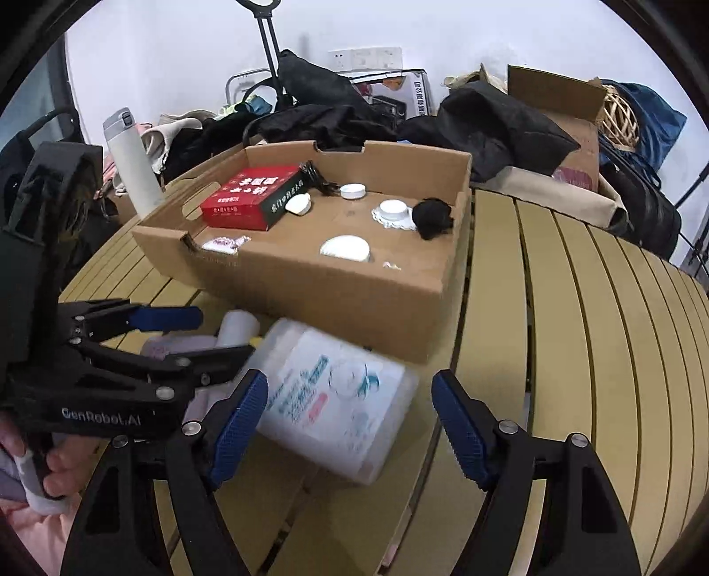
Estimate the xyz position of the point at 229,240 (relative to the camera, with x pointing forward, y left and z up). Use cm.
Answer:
(28.4, 13.7, 6.8)

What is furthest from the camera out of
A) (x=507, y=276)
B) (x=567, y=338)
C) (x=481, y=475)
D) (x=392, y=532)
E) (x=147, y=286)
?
(x=147, y=286)

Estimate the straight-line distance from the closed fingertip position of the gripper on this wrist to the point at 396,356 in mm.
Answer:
51

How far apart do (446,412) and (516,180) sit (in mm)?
371

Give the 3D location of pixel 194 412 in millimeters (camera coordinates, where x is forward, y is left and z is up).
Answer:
(140, 97, -69)

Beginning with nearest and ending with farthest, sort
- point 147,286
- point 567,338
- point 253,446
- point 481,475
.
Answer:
point 481,475
point 253,446
point 567,338
point 147,286

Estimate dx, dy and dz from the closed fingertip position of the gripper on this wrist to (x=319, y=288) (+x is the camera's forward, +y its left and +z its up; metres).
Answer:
(0.020, 0.018, 0.043)

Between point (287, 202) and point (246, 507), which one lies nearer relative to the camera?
point (246, 507)

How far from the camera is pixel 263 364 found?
13.0cm

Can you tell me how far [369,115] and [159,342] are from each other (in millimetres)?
698

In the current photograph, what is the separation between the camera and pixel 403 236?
0.252 meters

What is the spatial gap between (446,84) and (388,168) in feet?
1.627

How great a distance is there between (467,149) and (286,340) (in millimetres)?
355

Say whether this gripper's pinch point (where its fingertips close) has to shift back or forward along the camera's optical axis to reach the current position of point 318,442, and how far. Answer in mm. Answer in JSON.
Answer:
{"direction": "back", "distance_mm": 23}

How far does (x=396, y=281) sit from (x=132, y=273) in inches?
14.16

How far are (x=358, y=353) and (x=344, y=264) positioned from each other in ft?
0.145

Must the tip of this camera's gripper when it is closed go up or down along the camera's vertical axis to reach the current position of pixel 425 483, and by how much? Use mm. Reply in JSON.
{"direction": "down", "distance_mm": 63}

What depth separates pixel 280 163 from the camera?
328 mm

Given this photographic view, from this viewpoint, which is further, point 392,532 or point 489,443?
point 392,532

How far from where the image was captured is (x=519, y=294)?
19.8cm

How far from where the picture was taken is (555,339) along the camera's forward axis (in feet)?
0.539

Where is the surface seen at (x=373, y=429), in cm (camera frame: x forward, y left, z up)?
(10.8, -1.0, -5.5)

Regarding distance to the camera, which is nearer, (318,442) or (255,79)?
(318,442)

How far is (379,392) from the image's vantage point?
118mm

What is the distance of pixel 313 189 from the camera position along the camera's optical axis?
0.337 metres

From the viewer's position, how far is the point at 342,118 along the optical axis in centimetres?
43.6

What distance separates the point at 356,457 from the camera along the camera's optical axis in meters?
0.102
